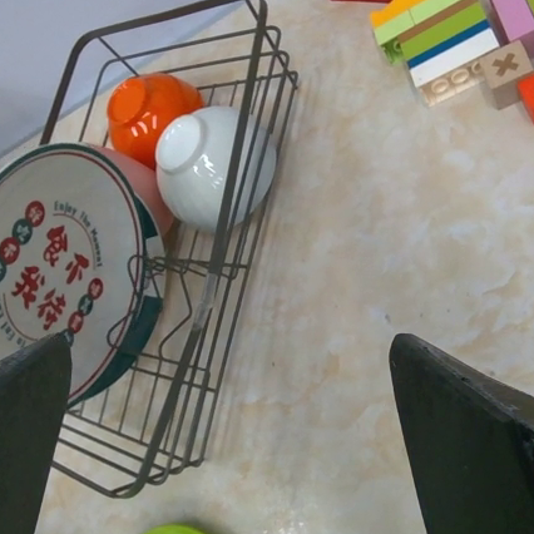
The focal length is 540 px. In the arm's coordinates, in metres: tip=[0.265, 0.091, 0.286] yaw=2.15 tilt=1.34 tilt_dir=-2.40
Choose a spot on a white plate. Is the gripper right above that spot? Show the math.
White plate: pixel (54, 286)
Going straight down, the gripper lands at: (470, 440)
Gap right in the image ≈ -0.248 m
Gap up in the image ≈ 0.114 m
Image right, in the arm's axes = (cos(yaw), sin(yaw)) = (cos(2.15), sin(2.15)) = (-0.547, 0.837)
Image up, in the arm's axes = (-sin(yaw), cos(yaw)) = (-0.837, -0.547)
Move = gap right · image right + gap up · image up = -0.248 · (-0.547, 0.837) + 0.114 · (-0.837, -0.547) = (0.040, -0.270) m
Target = tip + move = (0.265, 0.091) + (0.040, -0.270) = (0.305, -0.179) m
Distance to move = √(0.040² + (-0.270)²) = 0.273 m
Lined up (within 0.02 m)? 0.273 ≥ 0.02, so no
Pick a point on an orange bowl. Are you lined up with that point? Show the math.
Orange bowl: pixel (153, 98)
Going straight down, the gripper lands at: (470, 440)
Gap right in the image ≈ -0.223 m
Gap up in the image ≈ 0.328 m
Image right, in the arm's axes = (cos(yaw), sin(yaw)) = (cos(2.15), sin(2.15)) = (-0.547, 0.837)
Image up, in the arm's axes = (-sin(yaw), cos(yaw)) = (-0.837, -0.547)
Move = gap right · image right + gap up · image up = -0.223 · (-0.547, 0.837) + 0.328 · (-0.837, -0.547) = (-0.153, -0.366) m
Target = tip + move = (0.265, 0.091) + (-0.153, -0.366) = (0.112, -0.275) m
Distance to move = √((-0.153)² + (-0.366)²) = 0.397 m
Lined up (within 0.02 m)? 0.397 ≥ 0.02, so no
